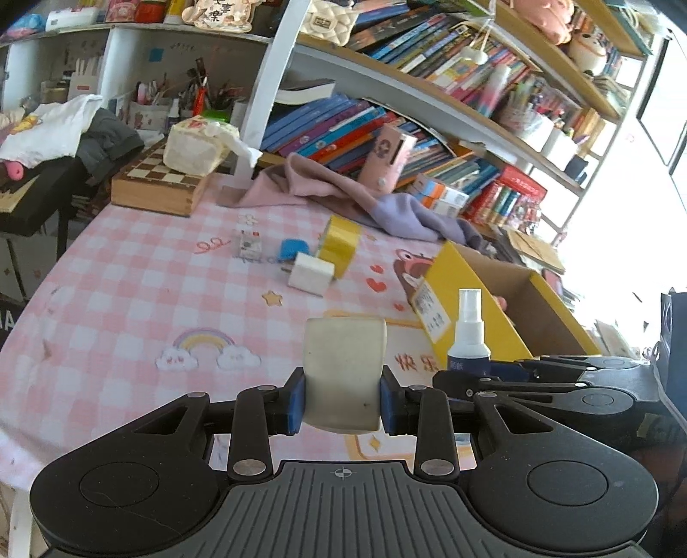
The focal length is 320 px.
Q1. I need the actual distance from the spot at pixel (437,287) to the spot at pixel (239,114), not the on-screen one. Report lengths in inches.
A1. 21.8 inches

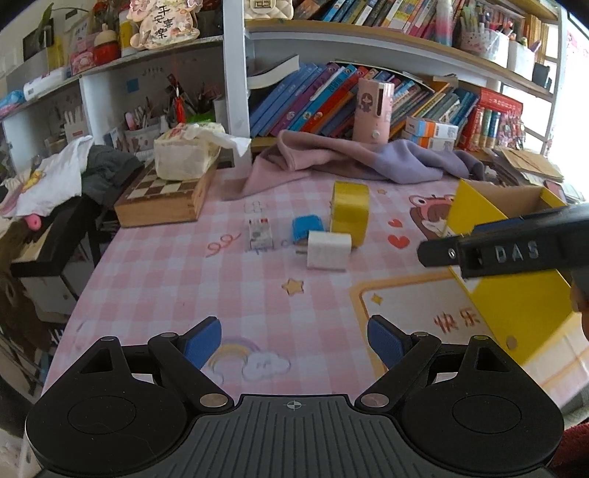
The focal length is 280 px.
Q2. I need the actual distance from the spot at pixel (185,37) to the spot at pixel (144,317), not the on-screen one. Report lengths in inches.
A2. 20.5 inches

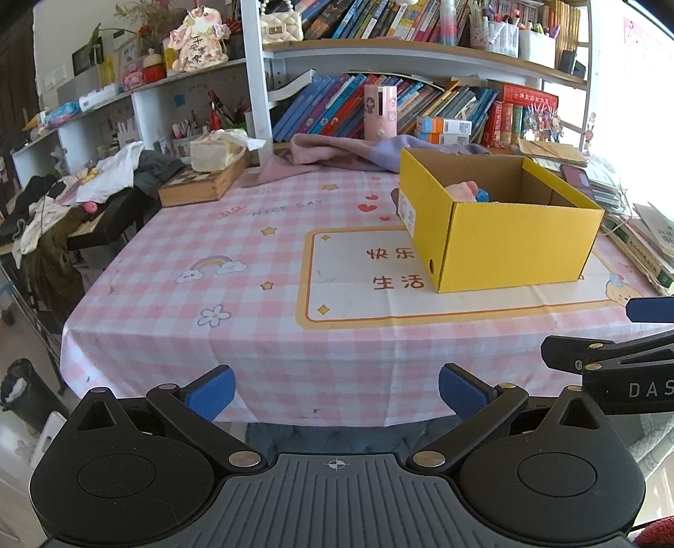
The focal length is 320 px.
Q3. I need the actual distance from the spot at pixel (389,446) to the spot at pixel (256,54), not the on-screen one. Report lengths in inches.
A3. 44.5 inches

